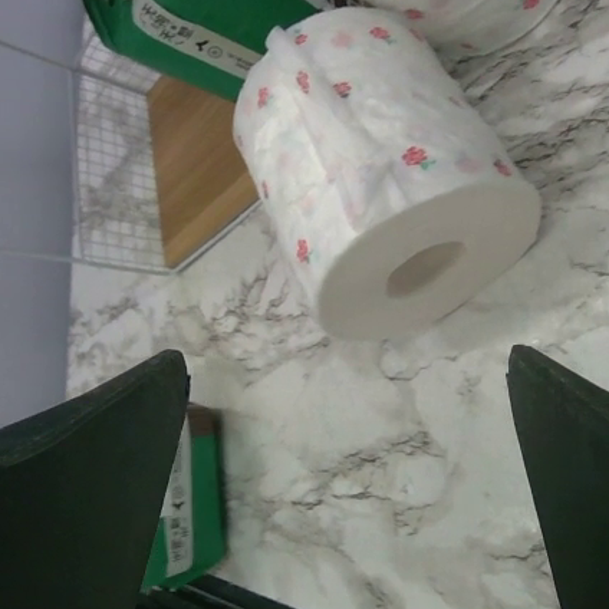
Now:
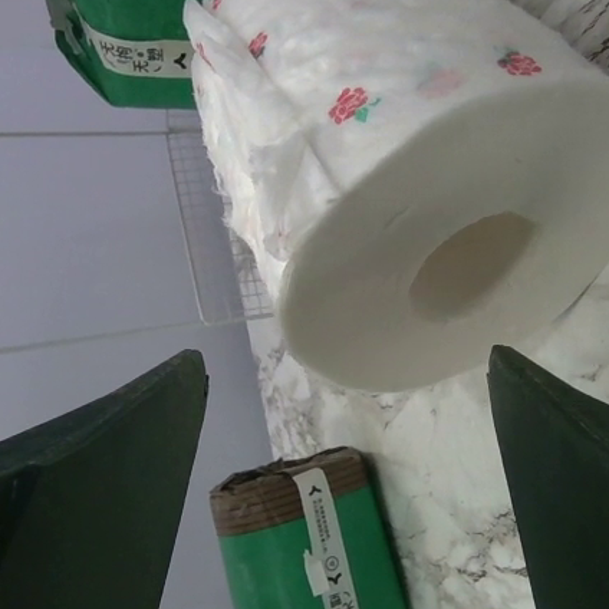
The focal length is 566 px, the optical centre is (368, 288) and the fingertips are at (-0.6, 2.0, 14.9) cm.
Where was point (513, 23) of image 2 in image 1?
[495, 142]
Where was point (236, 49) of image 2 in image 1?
[327, 86]
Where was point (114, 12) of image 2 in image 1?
out of view
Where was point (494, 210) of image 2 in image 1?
[457, 239]
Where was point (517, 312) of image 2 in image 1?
[425, 306]
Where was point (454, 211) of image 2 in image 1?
[442, 233]
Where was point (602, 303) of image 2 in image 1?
[473, 313]
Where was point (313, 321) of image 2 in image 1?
[345, 276]
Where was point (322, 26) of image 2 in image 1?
[395, 100]
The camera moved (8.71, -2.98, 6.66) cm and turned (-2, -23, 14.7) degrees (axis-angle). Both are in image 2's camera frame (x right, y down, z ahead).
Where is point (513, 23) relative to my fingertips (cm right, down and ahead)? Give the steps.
In image 1: (495, 142)
Lens distortion: small
With the camera's turn undone = (495, 142) rotated by (2, 23, -14.7) degrees = (717, 26)
Parallax in x = 717 - 513 = 204 px
Pixels from centre = 717 - 368 = 349 px
Depth = (focal length × move right - pixels from centre × move ahead) / parallax = (566 × 8.71 - 349 × 6.66) / 204 = (4929.86 - 2324.34) / 204 = 2605.52 / 204 = 12.8 cm
Right of the camera = (x - centre x) × depth / focal length = (513 - 368) × 12.8 / 566 = 3.3 cm
Down from the camera = (y - centre y) × depth / focal length = (23 - 288) × 12.8 / 566 = -6.0 cm
Offset = (right, down, depth) - fingertips = (3.3, -6.0, 12.8) - (-0.6, 2.0, 14.9) = (3.9, -8.0, -2.1) cm
Between the fingers? no
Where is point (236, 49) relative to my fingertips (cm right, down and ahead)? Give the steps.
In image 1: (327, 86)
Lens distortion: small
With the camera's turn undone = (327, 86) rotated by (2, 23, -14.7) degrees = (503, 44)
Parallax in x = 503 - 236 = 267 px
Pixels from centre = 503 - 368 = 135 px
Depth = (focal length × move right - pixels from centre × move ahead) / parallax = (566 × 8.71 - 135 × 6.66) / 267 = (4929.86 - 899.1) / 267 = 4030.76 / 267 = 15.1 cm
Right of the camera = (x - centre x) × depth / focal length = (236 - 368) × 15.1 / 566 = -3.5 cm
Down from the camera = (y - centre y) × depth / focal length = (49 - 288) × 15.1 / 566 = -6.4 cm
Offset = (right, down, depth) - fingertips = (-3.5, -6.4, 15.1) - (-0.6, 2.0, 14.9) = (-2.9, -8.4, 0.2) cm
Between the fingers? no
